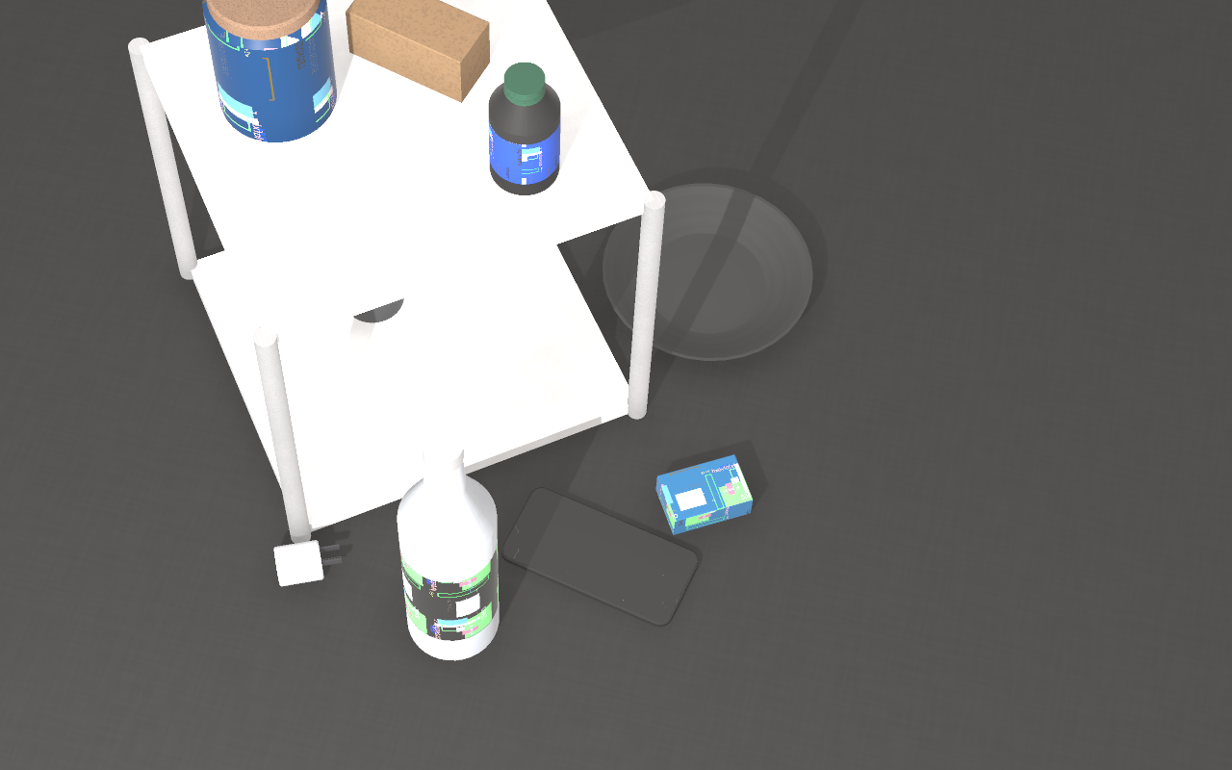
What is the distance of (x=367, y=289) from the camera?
1.756 m

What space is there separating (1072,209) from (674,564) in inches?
20.77

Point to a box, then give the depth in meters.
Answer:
[422,42], 1.806 meters

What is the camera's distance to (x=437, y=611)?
6.170 ft

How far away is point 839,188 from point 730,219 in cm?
11.3

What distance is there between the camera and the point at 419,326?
2.104 m

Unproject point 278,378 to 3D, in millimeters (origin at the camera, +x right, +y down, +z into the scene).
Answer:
(-250, -5, 1773)

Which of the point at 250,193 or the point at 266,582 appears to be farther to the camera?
the point at 266,582

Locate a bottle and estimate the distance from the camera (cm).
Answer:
[524, 131], 173.4 cm

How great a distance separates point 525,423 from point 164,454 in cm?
31.0

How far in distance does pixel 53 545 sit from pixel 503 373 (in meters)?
0.408

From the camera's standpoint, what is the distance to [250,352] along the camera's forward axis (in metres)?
2.085

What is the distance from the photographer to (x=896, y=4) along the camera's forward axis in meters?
2.321

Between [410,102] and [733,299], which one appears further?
[733,299]

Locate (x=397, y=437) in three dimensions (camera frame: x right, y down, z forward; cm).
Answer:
(-18.8, 4.5, 204.8)

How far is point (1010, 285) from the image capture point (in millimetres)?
2163

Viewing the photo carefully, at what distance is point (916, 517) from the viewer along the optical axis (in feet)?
6.700

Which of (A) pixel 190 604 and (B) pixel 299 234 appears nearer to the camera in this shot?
(B) pixel 299 234

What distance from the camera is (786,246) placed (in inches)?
84.83
